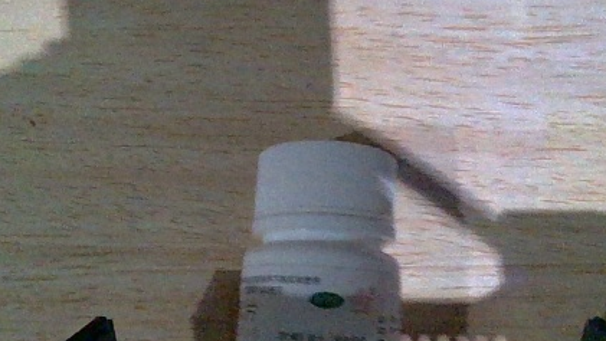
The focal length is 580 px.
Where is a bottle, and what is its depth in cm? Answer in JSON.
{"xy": [315, 335], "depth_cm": 9.3}
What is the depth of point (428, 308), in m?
0.12
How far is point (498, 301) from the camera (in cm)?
11.9
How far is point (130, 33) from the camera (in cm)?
13.8
